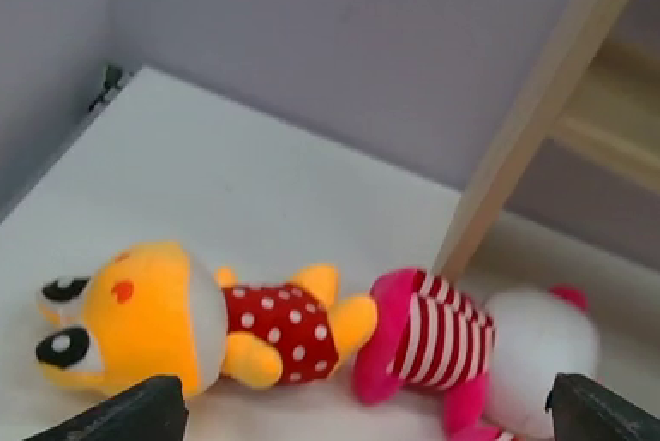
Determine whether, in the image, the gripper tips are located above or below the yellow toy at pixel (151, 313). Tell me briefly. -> In the image, the gripper tips are below the yellow toy at pixel (151, 313).
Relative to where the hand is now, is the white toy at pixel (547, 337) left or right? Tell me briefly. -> Right.
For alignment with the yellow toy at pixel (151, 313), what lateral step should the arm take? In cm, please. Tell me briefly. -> Just about 12.5 cm left.
